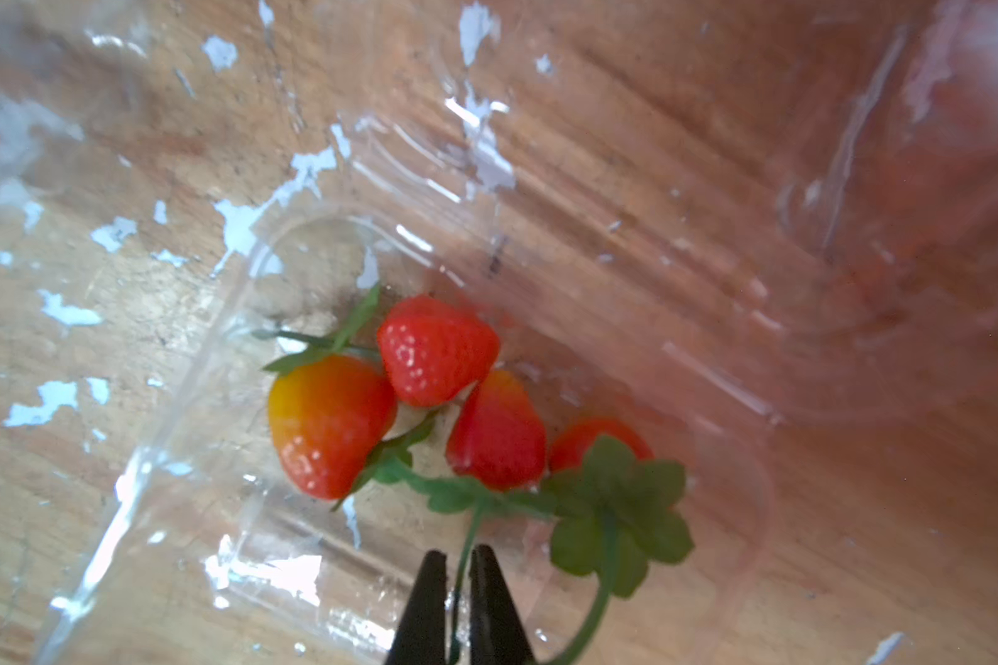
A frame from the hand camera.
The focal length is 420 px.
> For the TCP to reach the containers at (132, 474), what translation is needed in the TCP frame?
The hand-frame displacement from the fingertips to the containers at (132, 474) is 8.4 centimeters left, 1.0 centimeters up and 1.8 centimeters forward.
